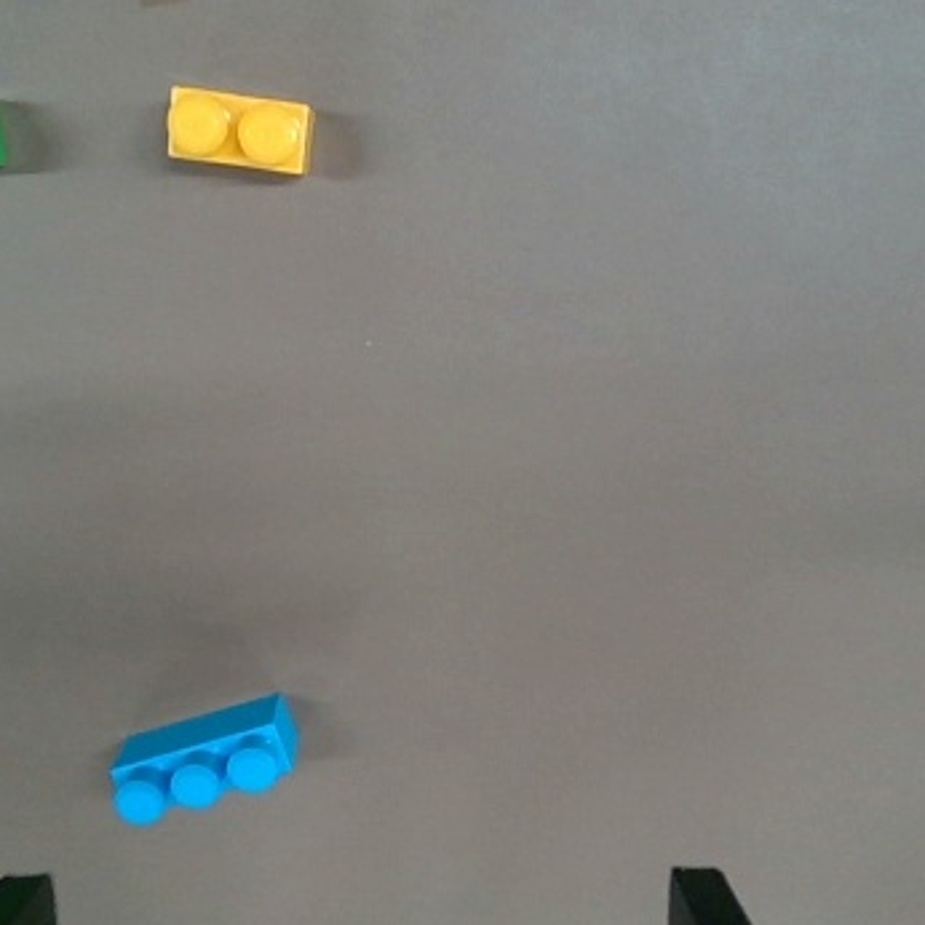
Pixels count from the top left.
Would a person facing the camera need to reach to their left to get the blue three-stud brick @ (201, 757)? No
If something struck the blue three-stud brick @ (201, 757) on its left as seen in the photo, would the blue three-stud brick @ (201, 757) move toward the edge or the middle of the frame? The middle
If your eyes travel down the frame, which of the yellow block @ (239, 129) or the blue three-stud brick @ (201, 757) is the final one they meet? The blue three-stud brick
